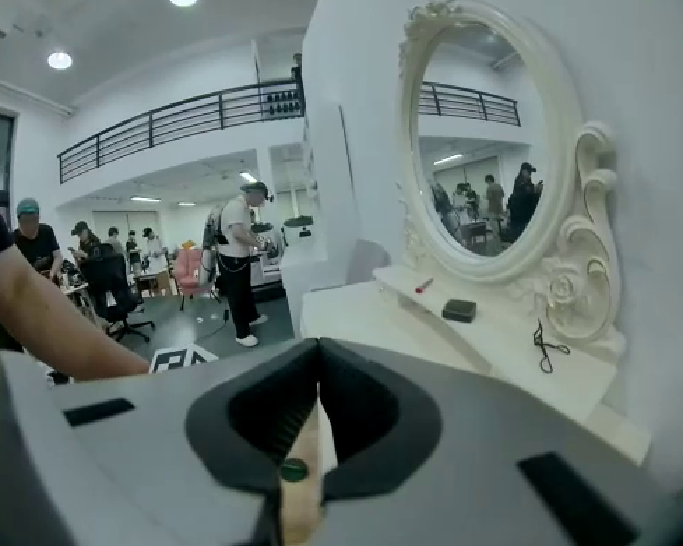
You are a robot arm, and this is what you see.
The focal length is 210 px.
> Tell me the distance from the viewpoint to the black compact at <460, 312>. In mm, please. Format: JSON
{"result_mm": 421}
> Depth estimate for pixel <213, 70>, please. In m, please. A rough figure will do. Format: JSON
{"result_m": 2.46}
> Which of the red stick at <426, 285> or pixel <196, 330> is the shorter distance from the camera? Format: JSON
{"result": "red stick at <426, 285>"}
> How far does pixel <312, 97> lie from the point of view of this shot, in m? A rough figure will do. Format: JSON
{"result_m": 2.23}
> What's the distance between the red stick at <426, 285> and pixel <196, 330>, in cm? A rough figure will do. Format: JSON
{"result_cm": 252}
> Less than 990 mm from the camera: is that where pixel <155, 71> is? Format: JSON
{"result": false}
